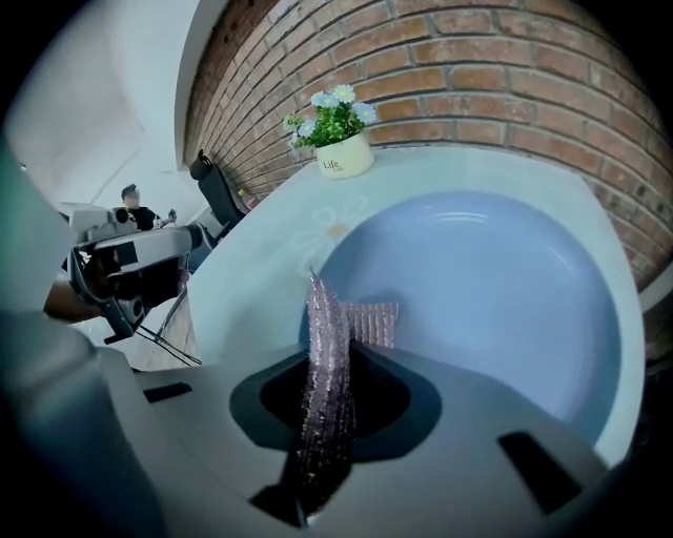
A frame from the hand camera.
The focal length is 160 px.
Compute the depth of the plate at pixel [483, 283] in camera coordinates. Answer: Approximately 4.0 in.
Answer this for the image: the point at [424, 266] closer to the camera than the point at [395, 145]? Answer: Yes.
Can you see whether the point at [312, 319] or the point at [200, 307] is farther from the camera? Answer: The point at [200, 307].
What depth would a depth sensor at the camera report for the point at [230, 167]? Answer: Approximately 36.2 in.
